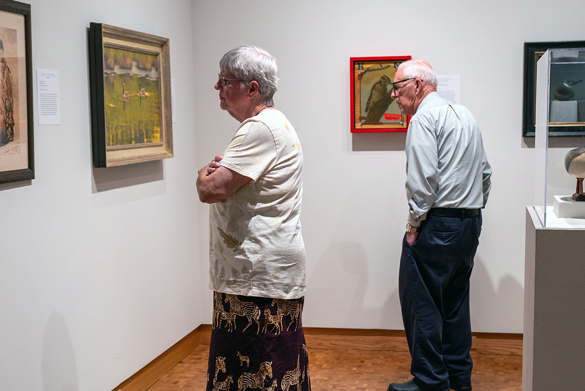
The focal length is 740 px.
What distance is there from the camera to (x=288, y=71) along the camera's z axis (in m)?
4.96

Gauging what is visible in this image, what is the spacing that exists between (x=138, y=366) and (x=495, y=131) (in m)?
2.61

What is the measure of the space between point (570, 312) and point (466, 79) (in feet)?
8.67

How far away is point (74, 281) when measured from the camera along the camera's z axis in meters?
3.44

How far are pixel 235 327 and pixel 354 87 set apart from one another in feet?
7.86

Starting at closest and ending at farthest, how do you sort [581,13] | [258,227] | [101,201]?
[258,227] → [101,201] → [581,13]

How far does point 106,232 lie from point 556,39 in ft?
9.63

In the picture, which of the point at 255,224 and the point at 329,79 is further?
the point at 329,79

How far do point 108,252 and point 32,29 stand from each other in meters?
1.17

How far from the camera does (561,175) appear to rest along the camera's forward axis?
2430 millimetres

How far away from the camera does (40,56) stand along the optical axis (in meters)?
3.21

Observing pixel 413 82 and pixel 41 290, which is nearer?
pixel 41 290

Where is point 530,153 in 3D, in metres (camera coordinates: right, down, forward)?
(1.50, -0.26, 4.68)

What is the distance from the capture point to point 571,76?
2314mm

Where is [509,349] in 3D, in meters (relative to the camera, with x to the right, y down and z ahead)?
(1.41, 1.00, 4.78)

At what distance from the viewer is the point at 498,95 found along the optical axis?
469 centimetres

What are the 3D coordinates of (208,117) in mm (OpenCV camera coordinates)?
(-572, -530, 5098)

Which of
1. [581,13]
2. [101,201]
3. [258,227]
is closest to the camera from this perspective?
[258,227]

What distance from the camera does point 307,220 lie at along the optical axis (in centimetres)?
504

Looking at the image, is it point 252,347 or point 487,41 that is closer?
point 252,347

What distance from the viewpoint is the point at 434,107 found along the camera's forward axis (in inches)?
154

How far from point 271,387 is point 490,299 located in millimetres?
2394

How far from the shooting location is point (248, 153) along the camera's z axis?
109 inches
